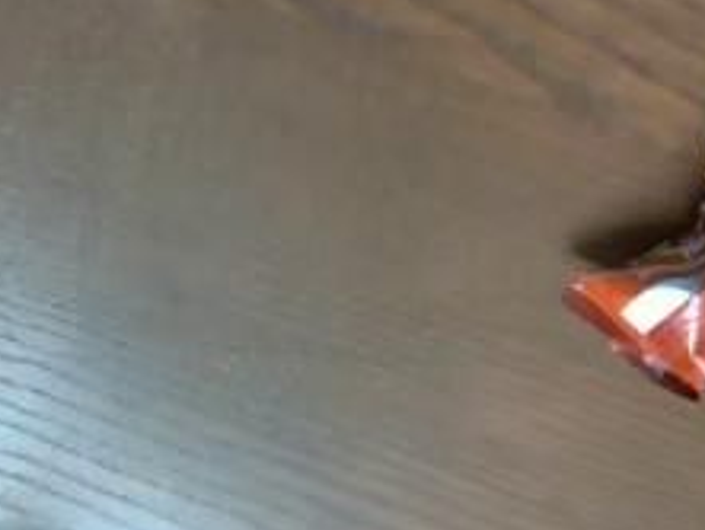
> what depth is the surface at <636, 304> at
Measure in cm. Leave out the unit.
33.0
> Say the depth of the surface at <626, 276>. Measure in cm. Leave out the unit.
34.0
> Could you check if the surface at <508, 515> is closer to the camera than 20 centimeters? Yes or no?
no
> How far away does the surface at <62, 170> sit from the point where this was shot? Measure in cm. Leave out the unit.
32.0
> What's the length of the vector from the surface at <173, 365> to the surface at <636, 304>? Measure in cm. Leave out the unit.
14.6
